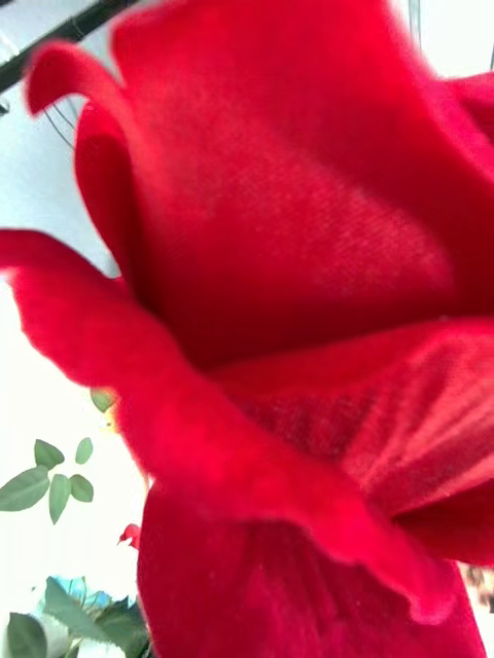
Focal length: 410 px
Relative to the camera, the spot at <113, 490> sits at a depth of 59 cm.
The distance between the lens and the spot at <105, 496> is 57 cm.
Measured point to point, the spot at <33, 571> and the spot at <102, 463> are 17 cm apart.
From where the picture was taken, the spot at <31, 451> is about 48 cm away.
The spot at <21, 186> is farther from the camera than the spot at <33, 571> by 129 cm.
